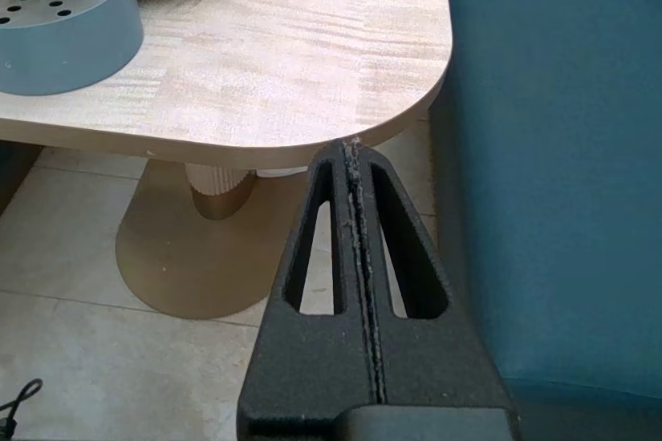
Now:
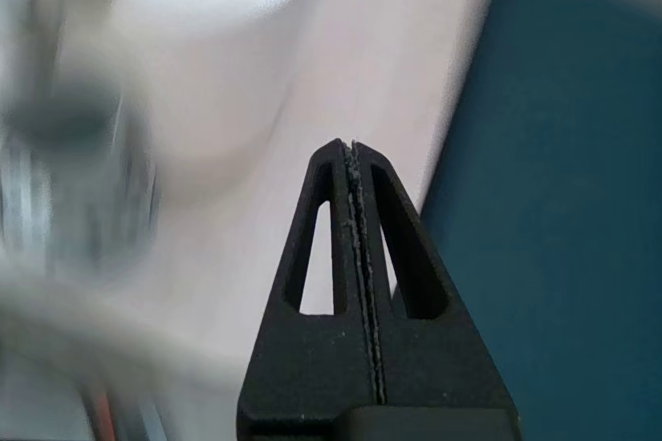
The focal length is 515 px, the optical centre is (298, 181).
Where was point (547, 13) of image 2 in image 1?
out of view
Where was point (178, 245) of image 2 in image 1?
[157, 50]
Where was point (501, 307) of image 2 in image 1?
[572, 182]
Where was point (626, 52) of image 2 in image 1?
out of view
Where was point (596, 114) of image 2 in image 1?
[587, 4]
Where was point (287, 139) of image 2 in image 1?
out of view
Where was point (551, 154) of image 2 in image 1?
[558, 43]
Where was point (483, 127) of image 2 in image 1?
[478, 37]
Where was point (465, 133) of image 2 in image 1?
[462, 45]
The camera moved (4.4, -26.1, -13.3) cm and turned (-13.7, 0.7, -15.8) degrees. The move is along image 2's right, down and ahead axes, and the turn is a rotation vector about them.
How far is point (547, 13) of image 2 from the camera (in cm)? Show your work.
Same point in image 1: out of view, so can't triangulate
Depth by eye ≈ 111.9 cm
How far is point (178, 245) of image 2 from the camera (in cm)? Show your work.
Same point in image 1: (157, 50)
Lens distortion: small
Corrected for the turn = (157, 50) rotated by (13.7, -0.7, 15.8) degrees = (199, -132)
Disparity in y = -132 − 245 = -377 px
Pixels from centre = -132 − 181 = -313 px
Depth = (focal length × move down − pixels from centre × move ahead) / disparity = (515 × (-26.1) − (-313) × (-13.3)) / (-377) = (-13441.5 − 4162.9) / (-377) = -17604.4 / (-377) = 46.7 cm
